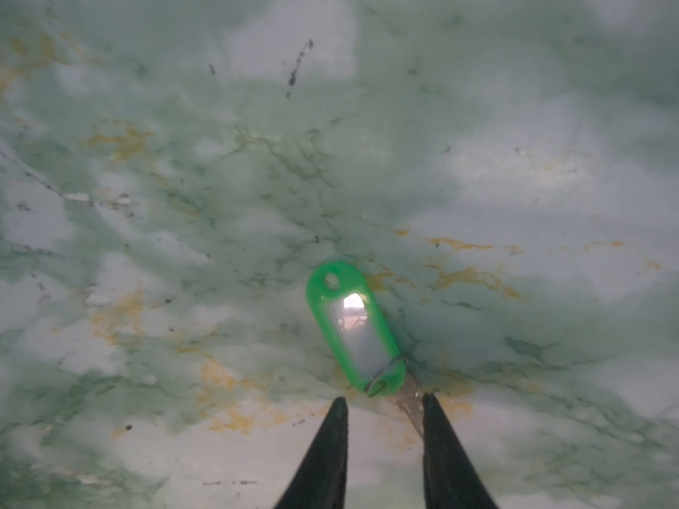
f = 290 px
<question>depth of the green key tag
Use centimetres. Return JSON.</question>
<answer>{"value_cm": 9.7}</answer>
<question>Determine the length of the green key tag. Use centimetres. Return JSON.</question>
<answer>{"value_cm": 4.9}</answer>
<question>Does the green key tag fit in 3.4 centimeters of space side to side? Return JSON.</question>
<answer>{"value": true}</answer>
